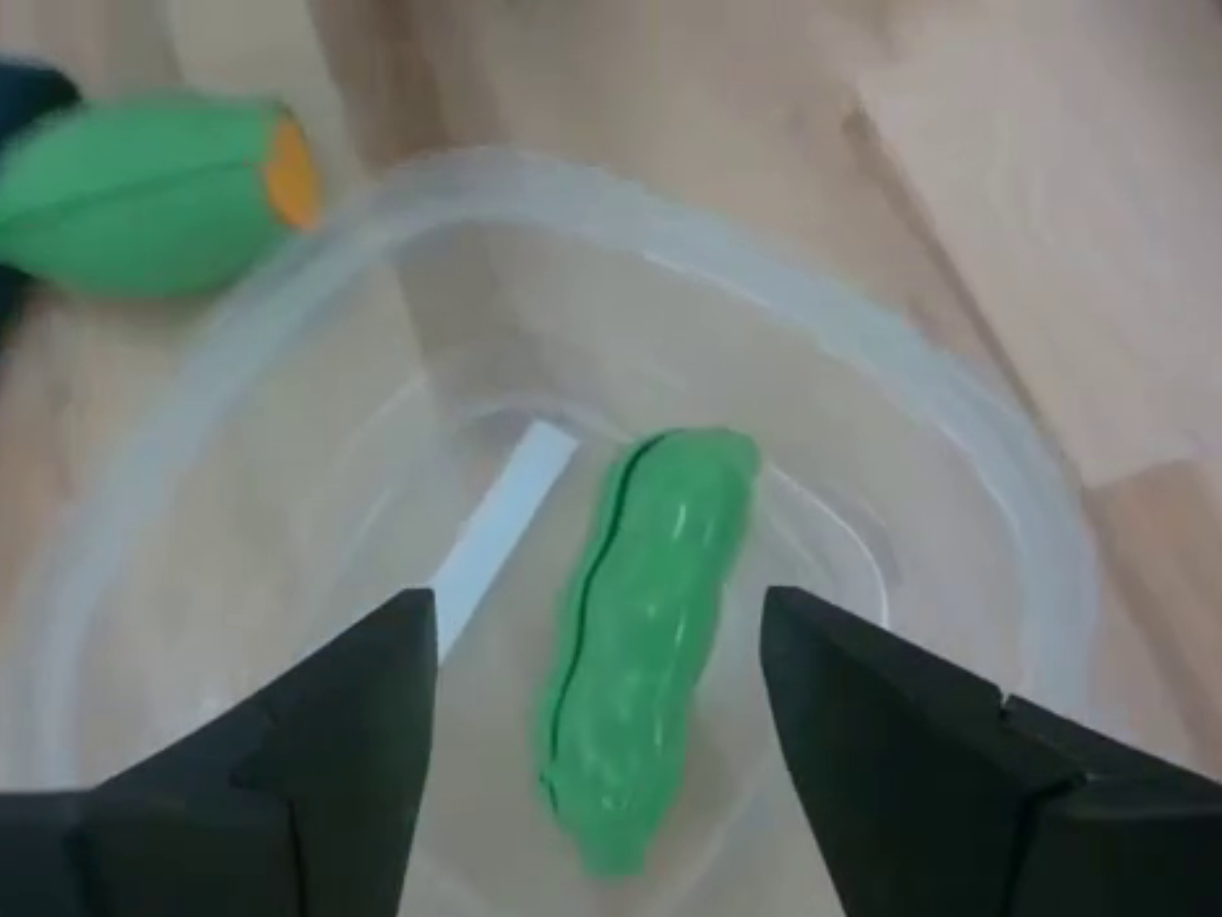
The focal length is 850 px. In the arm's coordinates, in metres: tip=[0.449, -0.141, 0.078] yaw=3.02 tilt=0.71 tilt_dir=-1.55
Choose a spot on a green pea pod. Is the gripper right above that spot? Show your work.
Green pea pod: at (647, 634)
Where the gripper would land: (611, 663)
Error right in the image ≈ 0.006 m
Error up in the image ≈ 0.005 m
Image right, in the arm's axes = (cos(yaw), sin(yaw)) = (cos(3.02), sin(3.02)) = (-0.993, 0.121)
Image up, in the arm's axes = (-sin(yaw), cos(yaw)) = (-0.121, -0.993)
Move = error right × image right + error up × image up = 0.006 × (-0.993, 0.121) + 0.005 × (-0.121, -0.993) = (-0.007, -0.004) m
Target = tip + move = (0.449, -0.141) + (-0.007, -0.004) = (0.442, -0.145) m
Distance to move = √((-0.007)² + (-0.004)²) = 0.008 m
Lined up (within 0.02 m)? 0.008 < 0.02, so yes
